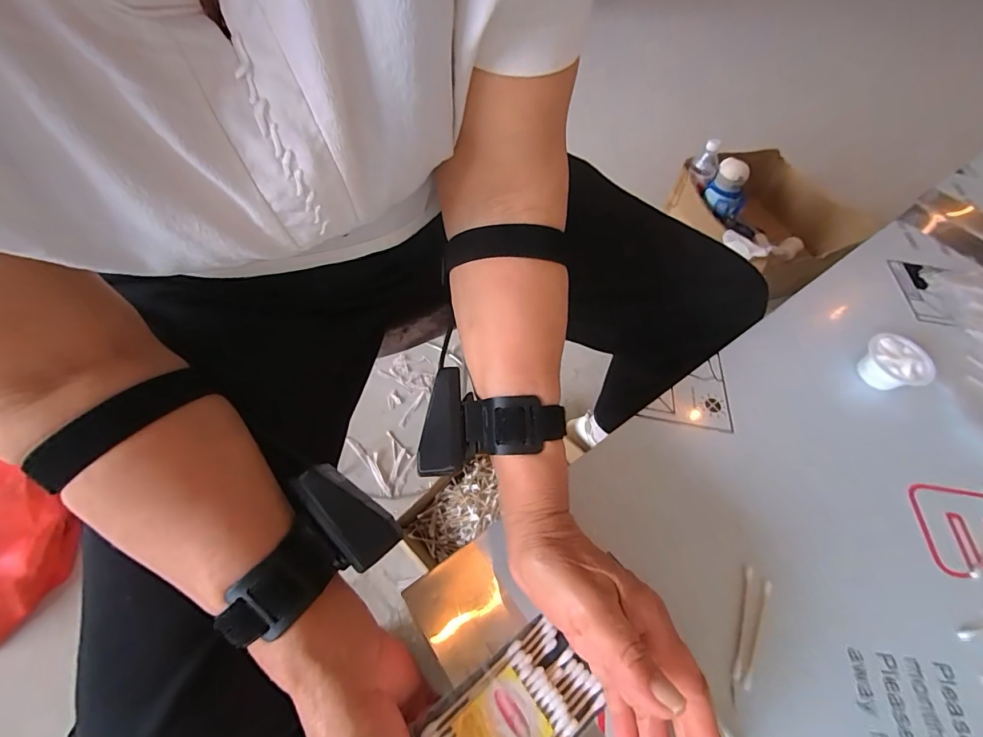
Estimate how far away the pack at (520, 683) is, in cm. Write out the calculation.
Edge pixels: (425, 714), (603, 712)
Real span ≈ 10.2 cm
Span in pixels = √((603 - 425)² + (714 - 712)²) = 178 px
Focal length ≈ 430 px
Depth = focal length · real span / span in pixels = 430 · 10.2 / 178 = 24.6 cm
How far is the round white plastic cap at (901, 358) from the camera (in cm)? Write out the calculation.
Edge pixels: (856, 366), (935, 366)
Real span ≈ 7.4 cm
Span in pixels = 935 - 856 = 79 px
Depth = focal length · real span / span in pixels = 430 · 7.4 / 79 = 40.3 cm
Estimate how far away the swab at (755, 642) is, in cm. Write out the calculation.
Edge pixels: (769, 580), (744, 690)
Real span ≈ 7.5 cm
Span in pixels = √((769 - 744)² + (690 - 580)²) = 113 px
Depth = focal length · real span / span in pixels = 430 · 7.5 / 113 = 28.5 cm
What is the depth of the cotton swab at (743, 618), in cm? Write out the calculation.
Edge pixels: (749, 566), (737, 684)
Real span ≈ 7.9 cm
Span in pixels = √((749 - 737)² + (684 - 566)²) = 119 px
Depth = focal length · real span / span in pixels = 430 · 7.9 / 119 = 28.5 cm
